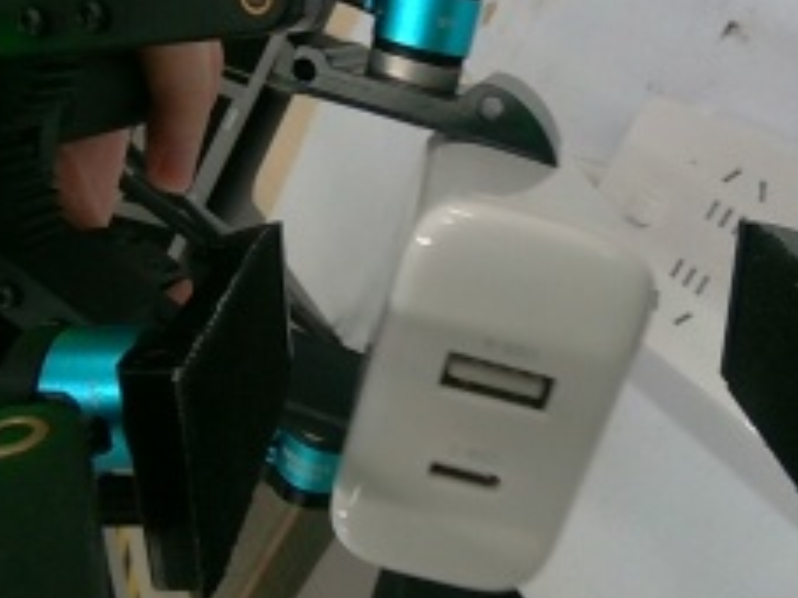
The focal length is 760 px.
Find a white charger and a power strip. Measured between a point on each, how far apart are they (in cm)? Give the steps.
White charger: at (519, 295), depth ≈ 6.6 cm
Power strip: at (705, 173), depth ≈ 28.7 cm
Difference in the image plane ≈ 10.0 cm
Depth difference = 28.7 - 6.6 = 22.1 cm
Total distance = sqrt(difference in the image plane^2 + depth difference^2) = sqrt(10.0^2 + 22.1^2) = 24.3 cm
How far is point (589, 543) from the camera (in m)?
0.317
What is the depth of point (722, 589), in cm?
27.2
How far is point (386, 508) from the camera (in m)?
0.074
